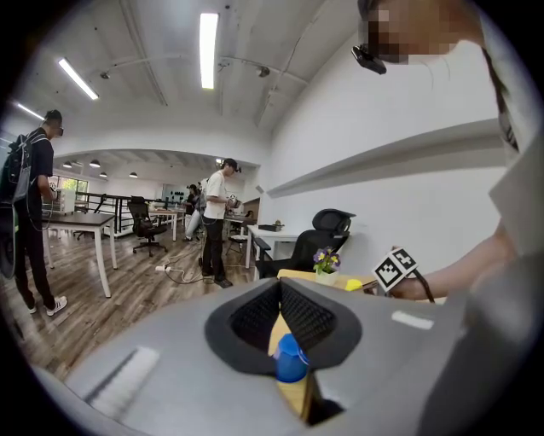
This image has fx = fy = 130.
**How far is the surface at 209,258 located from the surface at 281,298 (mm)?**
Straight line: 1830mm.

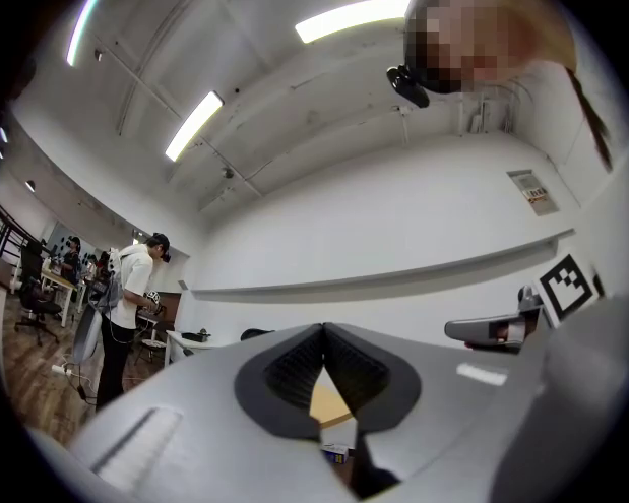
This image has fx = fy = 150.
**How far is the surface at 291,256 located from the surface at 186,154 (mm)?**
Straight line: 2484mm.

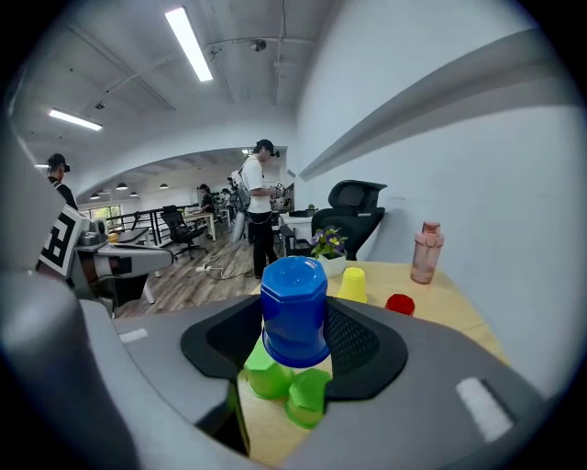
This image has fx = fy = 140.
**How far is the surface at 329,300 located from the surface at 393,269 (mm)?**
Straight line: 466mm.

